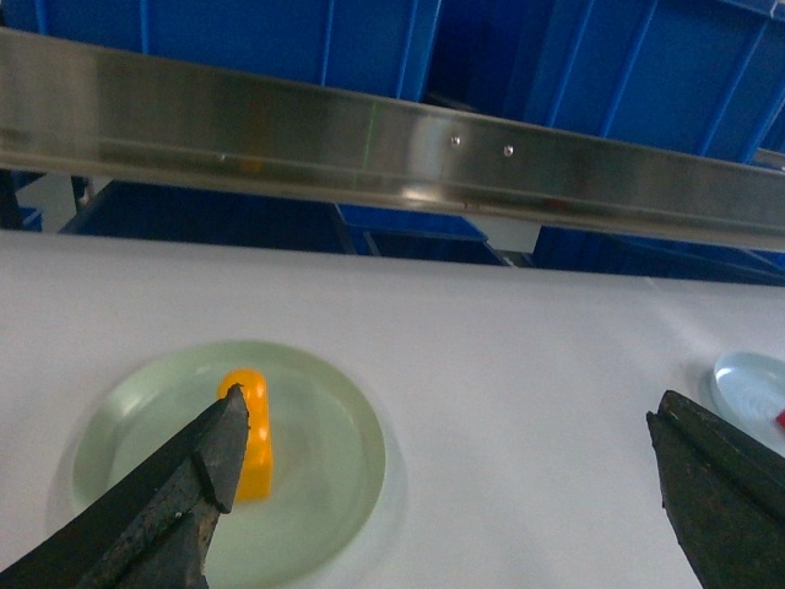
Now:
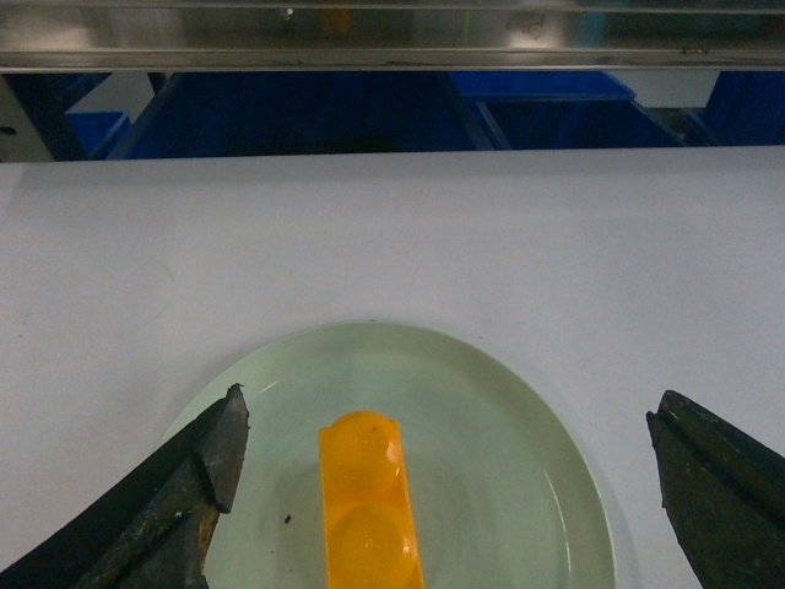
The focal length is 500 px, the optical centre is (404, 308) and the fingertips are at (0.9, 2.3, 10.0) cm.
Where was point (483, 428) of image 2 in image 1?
[321, 406]
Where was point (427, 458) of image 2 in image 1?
[282, 420]
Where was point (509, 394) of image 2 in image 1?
[341, 387]
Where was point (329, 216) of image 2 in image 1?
[232, 284]
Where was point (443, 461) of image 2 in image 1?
[293, 423]
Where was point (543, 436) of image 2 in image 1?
[359, 410]
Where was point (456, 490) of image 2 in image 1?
[300, 437]
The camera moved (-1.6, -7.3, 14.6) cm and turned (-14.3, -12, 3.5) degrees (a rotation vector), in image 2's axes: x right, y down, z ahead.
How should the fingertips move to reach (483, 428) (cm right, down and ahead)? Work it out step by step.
In image 1: (321, 406)
Lens distortion: small
Corrected for the turn = (321, 406) rotated by (14.3, 12, -3.5) degrees = (430, 281)
Parallax in y = 281 - 428 = -147 px
Pixels from centre = 281 - 308 = -27 px
Depth = (focal length * move down - pixels from centre * move ahead) / parallax = (500 * (-7.3) - (-27) * 14.6) / (-147) = (-3650 - (-394.2)) / (-147) = -3255.8 / (-147) = 22.1 cm
Right of the camera = (x - centre x) * depth / focal length = (483 - 404) * 22.1 / 500 = 3.5 cm
Down from the camera = (y - centre y) * depth / focal length = (428 - 308) * 22.1 / 500 = 5.3 cm
From the fingertips = (right, down, depth) - fingertips = (3.5, 5.3, 22.1) - (0.9, 2.3, 10.0) = (2.6, 3.0, 12.1) cm
Between the fingers? no
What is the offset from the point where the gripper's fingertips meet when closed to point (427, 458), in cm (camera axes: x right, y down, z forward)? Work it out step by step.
In image 1: (282, 420)
Lens distortion: small
Corrected for the turn = (282, 420) rotated by (14.3, 12, -3.5) degrees = (394, 295)
Parallax in y = 295 - 458 = -163 px
Pixels from centre = 295 - 308 = -13 px
Depth = (focal length * move down - pixels from centre * move ahead) / parallax = (500 * (-7.3) - (-13) * 14.6) / (-163) = (-3650 - (-189.8)) / (-163) = -3460.2 / (-163) = 21.2 cm
Right of the camera = (x - centre x) * depth / focal length = (427 - 404) * 21.2 / 500 = 1.0 cm
Down from the camera = (y - centre y) * depth / focal length = (458 - 308) * 21.2 / 500 = 6.4 cm
From the fingertips = (right, down, depth) - fingertips = (1.0, 6.4, 21.2) - (0.9, 2.3, 10.0) = (0.1, 4.1, 11.2) cm
Between the fingers? no
